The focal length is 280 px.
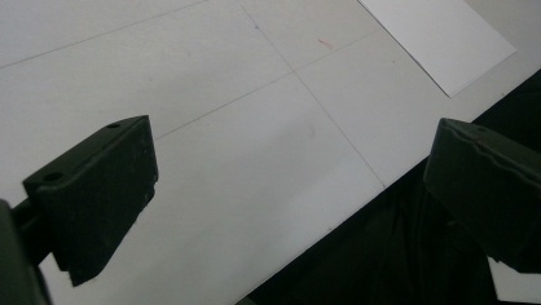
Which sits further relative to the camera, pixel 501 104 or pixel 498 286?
pixel 501 104

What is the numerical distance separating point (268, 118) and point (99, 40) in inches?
5.10

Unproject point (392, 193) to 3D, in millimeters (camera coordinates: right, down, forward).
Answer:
(82, 27, 188)

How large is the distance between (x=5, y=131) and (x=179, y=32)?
12.3cm

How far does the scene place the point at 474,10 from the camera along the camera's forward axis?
0.893 ft

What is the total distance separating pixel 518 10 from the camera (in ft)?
0.927

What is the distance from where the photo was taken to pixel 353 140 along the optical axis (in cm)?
19.7

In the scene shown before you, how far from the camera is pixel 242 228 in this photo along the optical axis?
16.3 cm

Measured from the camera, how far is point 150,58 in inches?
7.70

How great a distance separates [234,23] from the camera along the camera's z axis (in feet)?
0.720

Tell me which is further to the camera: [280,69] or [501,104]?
[501,104]

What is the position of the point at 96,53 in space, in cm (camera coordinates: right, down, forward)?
(-11.8, -6.7, 19.0)

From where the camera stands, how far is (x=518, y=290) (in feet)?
0.574

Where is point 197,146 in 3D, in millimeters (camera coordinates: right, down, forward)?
(-46, -4, 177)

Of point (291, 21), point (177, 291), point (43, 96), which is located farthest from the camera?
point (291, 21)

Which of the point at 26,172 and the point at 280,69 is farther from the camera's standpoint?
the point at 280,69

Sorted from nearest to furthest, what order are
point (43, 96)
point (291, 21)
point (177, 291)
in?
1. point (177, 291)
2. point (43, 96)
3. point (291, 21)

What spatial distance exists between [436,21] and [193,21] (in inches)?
8.61

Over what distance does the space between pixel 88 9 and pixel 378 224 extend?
0.251m

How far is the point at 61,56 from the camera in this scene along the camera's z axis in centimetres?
18.5

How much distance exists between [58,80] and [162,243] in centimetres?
12.5

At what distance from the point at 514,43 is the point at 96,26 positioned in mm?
362

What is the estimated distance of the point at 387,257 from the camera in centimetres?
17.1
